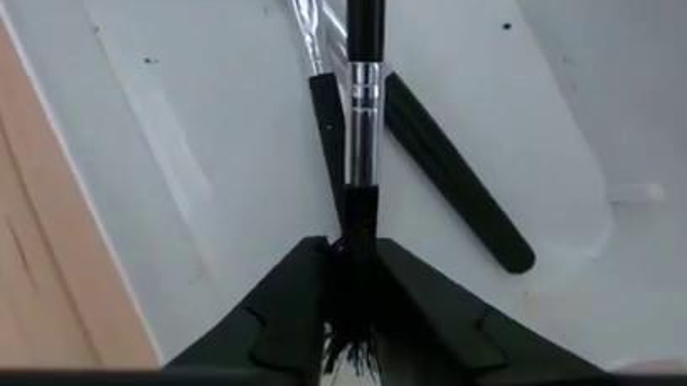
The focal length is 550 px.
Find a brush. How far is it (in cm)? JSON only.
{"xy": [421, 137], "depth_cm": 16.3}
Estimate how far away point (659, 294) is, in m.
0.16
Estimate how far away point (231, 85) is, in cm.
17.3
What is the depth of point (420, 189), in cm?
17.0
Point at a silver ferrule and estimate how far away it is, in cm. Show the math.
Position in the image: (366, 71)
Endpoints: (362, 186), (367, 63)
Size in the image = √((367 − 362)² + (186 − 63)²) = 123 px
Physical size ≈ 2.2 cm
Distance from the camera = focal length × physical size ÷ size in the image = 550 × 2.2 ÷ 123 = 9.8 cm
